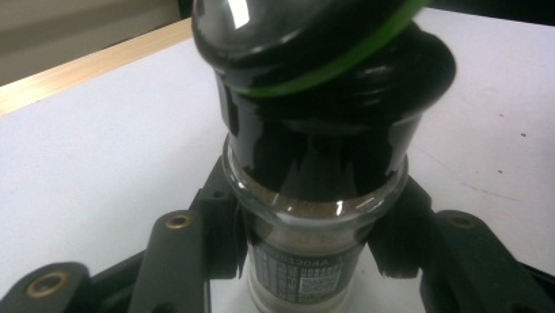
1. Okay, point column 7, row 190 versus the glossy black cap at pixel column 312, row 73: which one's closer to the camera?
The glossy black cap at pixel column 312, row 73
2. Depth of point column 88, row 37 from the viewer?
47.3 in
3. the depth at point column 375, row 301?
4.7 in
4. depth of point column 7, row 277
4.9 in
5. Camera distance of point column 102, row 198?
6.1 in
